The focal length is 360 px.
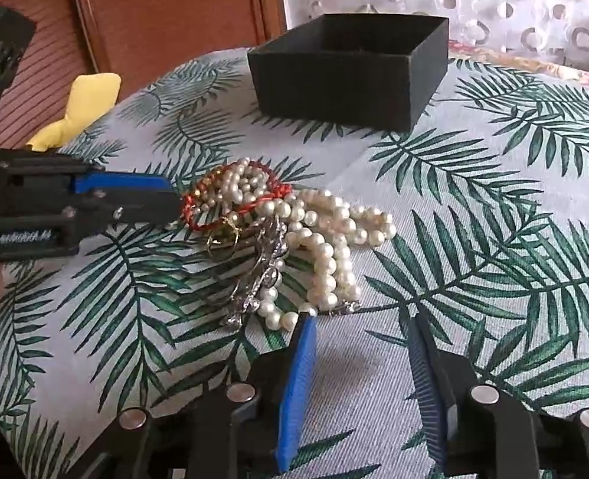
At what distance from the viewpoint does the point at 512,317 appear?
0.410ft

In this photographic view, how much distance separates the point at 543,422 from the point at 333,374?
0.080m

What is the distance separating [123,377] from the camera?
0.146m

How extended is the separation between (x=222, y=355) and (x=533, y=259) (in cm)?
14.5

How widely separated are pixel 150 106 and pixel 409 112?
30.6 cm

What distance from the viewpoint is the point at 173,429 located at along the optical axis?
0.232ft

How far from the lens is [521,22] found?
1406 mm

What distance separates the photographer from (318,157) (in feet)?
0.753

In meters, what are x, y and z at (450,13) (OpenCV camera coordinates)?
(0.808, -1.270, 1.605)

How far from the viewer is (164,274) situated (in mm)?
186

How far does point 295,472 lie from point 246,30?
4.695 feet

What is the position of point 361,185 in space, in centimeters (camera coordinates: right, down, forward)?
(3.8, -3.1, 20.2)

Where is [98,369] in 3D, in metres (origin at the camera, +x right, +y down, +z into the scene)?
(-0.098, 0.062, 0.151)

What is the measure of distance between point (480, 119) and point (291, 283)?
7.33 inches

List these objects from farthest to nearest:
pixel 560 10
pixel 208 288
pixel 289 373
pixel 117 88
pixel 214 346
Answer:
pixel 560 10 → pixel 117 88 → pixel 208 288 → pixel 214 346 → pixel 289 373

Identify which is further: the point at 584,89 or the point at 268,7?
the point at 268,7

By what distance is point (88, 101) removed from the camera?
0.586m

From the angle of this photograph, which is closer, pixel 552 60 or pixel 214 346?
pixel 214 346

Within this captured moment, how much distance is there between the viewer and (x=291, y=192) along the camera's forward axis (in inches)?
7.98

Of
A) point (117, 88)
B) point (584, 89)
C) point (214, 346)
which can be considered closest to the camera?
point (214, 346)

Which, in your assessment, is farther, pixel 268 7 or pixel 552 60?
pixel 552 60

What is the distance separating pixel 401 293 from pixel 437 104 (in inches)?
7.13

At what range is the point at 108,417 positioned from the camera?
0.132 metres
